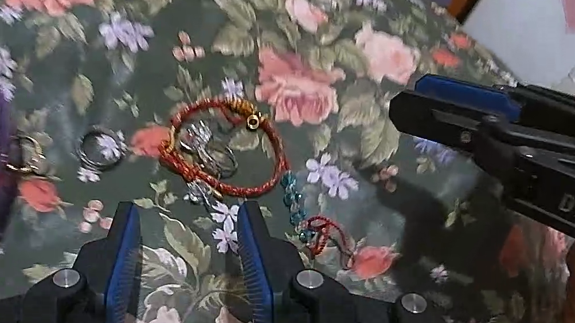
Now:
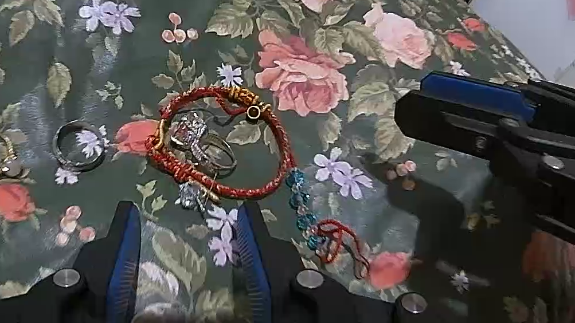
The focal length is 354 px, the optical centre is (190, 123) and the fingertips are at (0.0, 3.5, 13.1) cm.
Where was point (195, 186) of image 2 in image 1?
[201, 184]
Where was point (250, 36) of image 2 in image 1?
[251, 54]
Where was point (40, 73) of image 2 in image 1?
[64, 83]
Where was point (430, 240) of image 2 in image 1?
[411, 237]
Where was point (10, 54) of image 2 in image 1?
[37, 65]
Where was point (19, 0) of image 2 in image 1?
[45, 17]
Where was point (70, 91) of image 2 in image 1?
[92, 100]
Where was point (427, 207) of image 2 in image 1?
[409, 206]
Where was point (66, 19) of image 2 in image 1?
[88, 36]
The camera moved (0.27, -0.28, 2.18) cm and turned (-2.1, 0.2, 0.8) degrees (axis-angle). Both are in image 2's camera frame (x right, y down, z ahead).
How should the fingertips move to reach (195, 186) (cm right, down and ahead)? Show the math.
In image 1: (201, 184)
Lens distortion: small
Corrected for the turn = (201, 184) rotated by (2.1, -0.2, -0.8) degrees = (200, 171)
Parallax in y = 171 - 186 = -15 px
Pixels from centre = 171 - 123 = 48 px
Depth = (focal length * move down - pixels from centre * move ahead) / parallax = (354 * (-0.28) - 48 * 2.18) / (-15) = (-99.12 - 104.64) / (-15) = -203.76 / (-15) = 13.6 cm
Right of the camera = (x - centre x) * depth / focal length = (195 - 190) * 13.6 / 354 = 0.2 cm
Down from the camera = (y - centre y) * depth / focal length = (186 - 123) * 13.6 / 354 = 2.4 cm
From the fingertips = (right, down, depth) - fingertips = (0.2, 2.4, 13.6) - (0.0, 3.5, 13.1) = (0.2, -1.1, 0.5) cm
Between the fingers? maybe
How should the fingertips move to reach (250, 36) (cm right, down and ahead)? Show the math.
In image 1: (251, 54)
Lens distortion: small
Corrected for the turn = (251, 54) rotated by (2.1, -0.2, -0.8) degrees = (249, 40)
Parallax in y = 40 - 36 = 4 px, too small to triangulate
Estimated depth ≈ 18.4 cm
Right of the camera ≈ 3.2 cm
Down from the camera ≈ -4.7 cm
From the fingertips = (right, down, depth) - fingertips = (3.2, -4.7, 18.4) - (0.0, 3.5, 13.1) = (3.2, -8.2, 5.3) cm
Between the fingers? no
